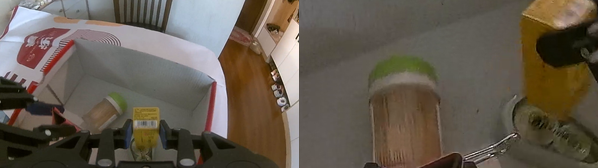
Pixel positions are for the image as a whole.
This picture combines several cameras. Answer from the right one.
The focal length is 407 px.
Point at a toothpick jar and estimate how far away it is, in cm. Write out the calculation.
Location: (405, 110)
Opposite edges: (370, 117), (440, 112)
Size in the image = sqrt((440 - 370)^2 + (117 - 112)^2) = 70 px
Physical size: about 4.2 cm
Distance from the camera = focal length * physical size / size in the image = 407 * 4.2 / 70 = 24.4 cm
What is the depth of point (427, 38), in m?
0.321
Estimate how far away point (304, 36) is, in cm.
26.8
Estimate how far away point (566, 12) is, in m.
0.187
